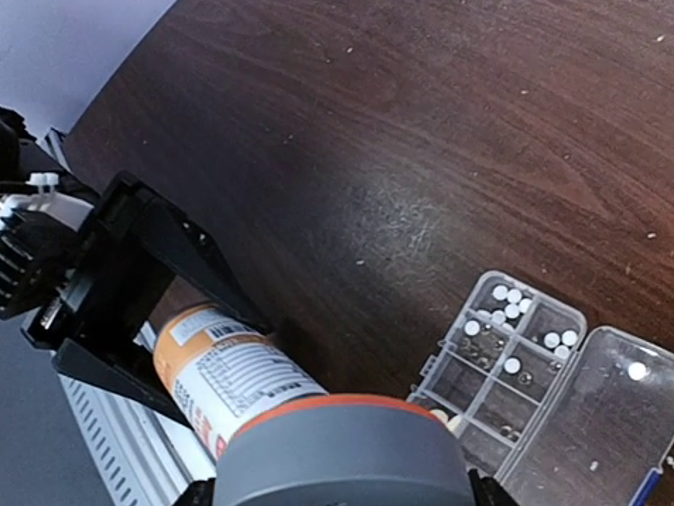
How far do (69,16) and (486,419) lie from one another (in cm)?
70.7

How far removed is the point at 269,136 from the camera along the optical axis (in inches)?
15.49

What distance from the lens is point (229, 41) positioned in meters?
0.479

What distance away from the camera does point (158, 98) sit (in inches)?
19.88

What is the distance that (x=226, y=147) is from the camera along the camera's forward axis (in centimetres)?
41.4

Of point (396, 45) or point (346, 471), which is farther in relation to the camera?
point (396, 45)

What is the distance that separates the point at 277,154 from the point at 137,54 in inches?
14.07

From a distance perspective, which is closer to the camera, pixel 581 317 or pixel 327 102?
pixel 581 317

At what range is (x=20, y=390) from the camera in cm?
44.7

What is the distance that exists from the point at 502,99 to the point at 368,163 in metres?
0.105

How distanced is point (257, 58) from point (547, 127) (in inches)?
11.38

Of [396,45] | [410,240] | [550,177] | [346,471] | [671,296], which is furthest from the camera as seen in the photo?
[396,45]

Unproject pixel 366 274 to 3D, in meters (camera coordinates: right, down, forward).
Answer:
(0.019, 0.014, 0.307)

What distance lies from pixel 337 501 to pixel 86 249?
18.8 cm

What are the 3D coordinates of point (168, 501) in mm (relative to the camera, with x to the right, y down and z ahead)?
(-125, 186, 311)

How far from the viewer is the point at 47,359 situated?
438mm

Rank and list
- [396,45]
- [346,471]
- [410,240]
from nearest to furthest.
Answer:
1. [346,471]
2. [410,240]
3. [396,45]

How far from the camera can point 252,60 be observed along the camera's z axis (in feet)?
1.464

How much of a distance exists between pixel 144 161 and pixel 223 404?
0.374m

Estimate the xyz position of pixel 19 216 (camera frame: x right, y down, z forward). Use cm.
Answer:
(-11.1, -1.2, 14.2)

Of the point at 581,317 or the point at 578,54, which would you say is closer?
the point at 581,317

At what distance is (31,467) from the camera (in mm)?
399

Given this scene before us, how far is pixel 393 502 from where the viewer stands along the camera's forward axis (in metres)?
0.070
